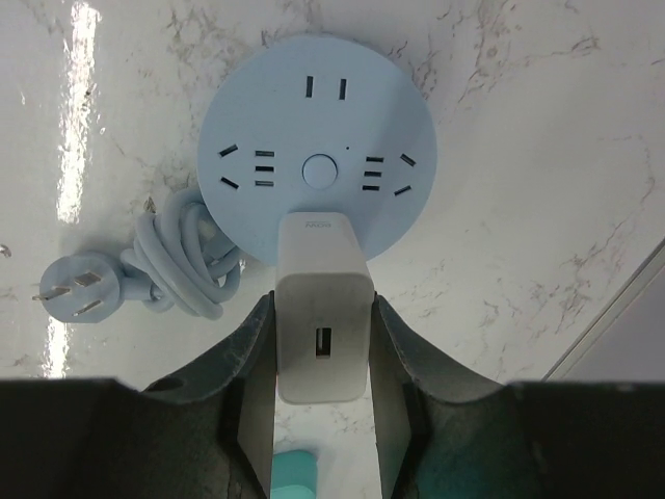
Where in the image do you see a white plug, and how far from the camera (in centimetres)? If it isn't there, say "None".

322,301, 13.1 cm

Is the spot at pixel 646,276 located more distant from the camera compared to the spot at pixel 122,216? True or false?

True.

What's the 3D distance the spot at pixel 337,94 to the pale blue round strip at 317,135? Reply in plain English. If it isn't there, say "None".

The distance is about 1.8 cm.

